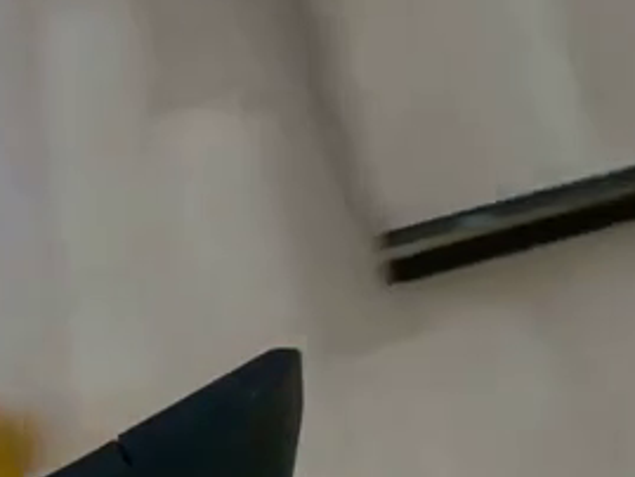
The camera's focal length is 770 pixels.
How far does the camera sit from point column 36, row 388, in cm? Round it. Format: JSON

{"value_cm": 33}

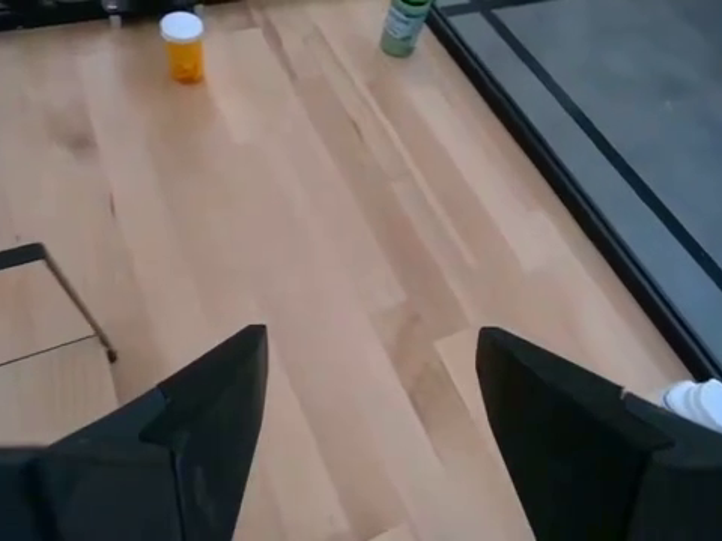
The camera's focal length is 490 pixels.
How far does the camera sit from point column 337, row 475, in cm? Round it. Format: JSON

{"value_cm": 39}

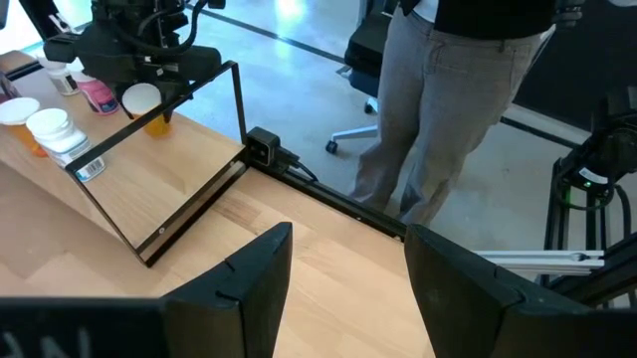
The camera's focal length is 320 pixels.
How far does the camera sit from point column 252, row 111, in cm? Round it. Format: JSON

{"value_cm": 162}

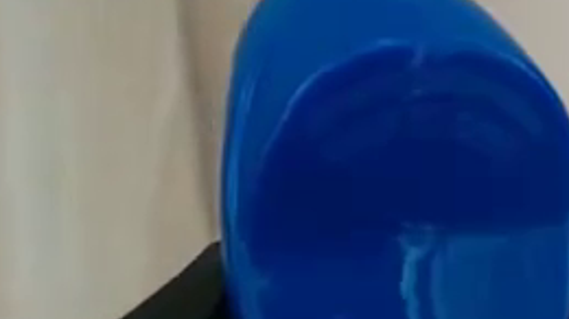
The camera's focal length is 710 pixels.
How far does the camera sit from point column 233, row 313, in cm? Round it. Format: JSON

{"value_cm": 8}

